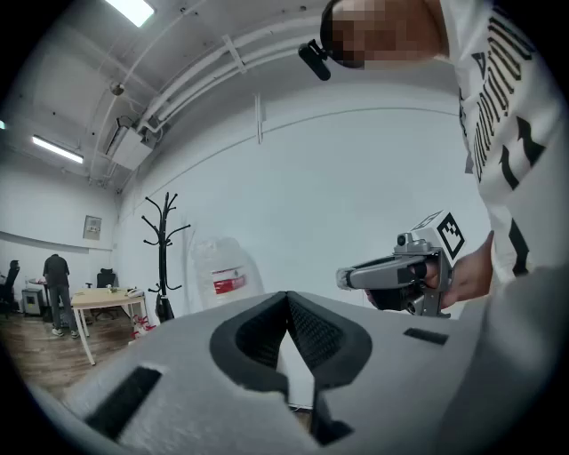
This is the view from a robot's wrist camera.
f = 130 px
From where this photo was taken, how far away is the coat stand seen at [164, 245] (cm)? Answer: I'd estimate 77.3cm.
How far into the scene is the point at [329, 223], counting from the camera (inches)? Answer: It's roughly 27.1in from the lens.
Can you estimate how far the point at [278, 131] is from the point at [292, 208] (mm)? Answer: approx 653mm
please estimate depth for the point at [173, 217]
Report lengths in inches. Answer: Looks like 44.1in.
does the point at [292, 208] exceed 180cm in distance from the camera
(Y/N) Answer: N.
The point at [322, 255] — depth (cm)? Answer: I'd estimate 67.2cm.
